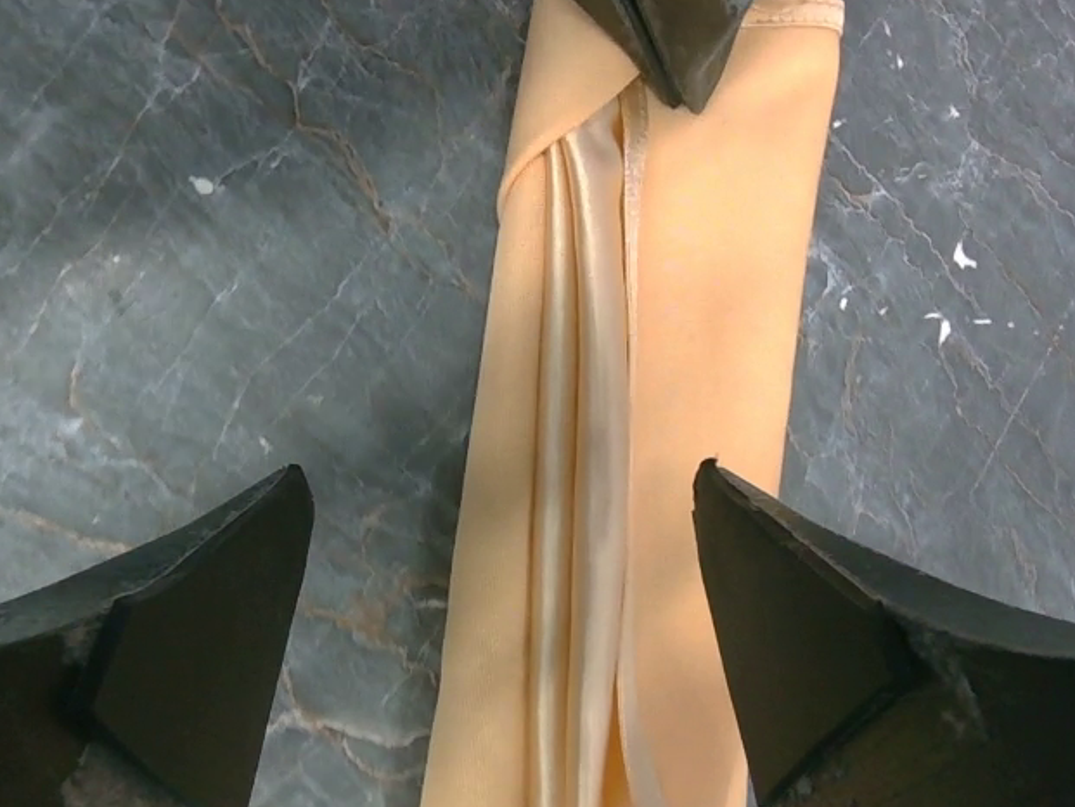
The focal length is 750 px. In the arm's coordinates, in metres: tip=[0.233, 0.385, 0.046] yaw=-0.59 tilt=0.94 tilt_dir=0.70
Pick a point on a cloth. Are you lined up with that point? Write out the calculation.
Cloth: at (656, 196)
Spot straight below the gripper: (461, 471)
Offset right in the picture ≈ 0.050 m
Offset up in the picture ≈ 0.069 m
Picture right, in the arm's axes = (cos(yaw), sin(yaw)) = (cos(-0.59), sin(-0.59)) = (0.831, -0.556)
Picture up, in the arm's axes = (-sin(yaw), cos(yaw)) = (0.556, 0.831)
Move = offset right · picture right + offset up · picture up = 0.050 · (0.831, -0.556) + 0.069 · (0.556, 0.831) = (0.080, 0.030) m
New position = tip + move = (0.233, 0.385) + (0.080, 0.030) = (0.313, 0.415) m
Distance to move = √(0.080² + 0.030²) = 0.085 m
Lined up (within 0.02 m)? 0.085 ≥ 0.02, so no
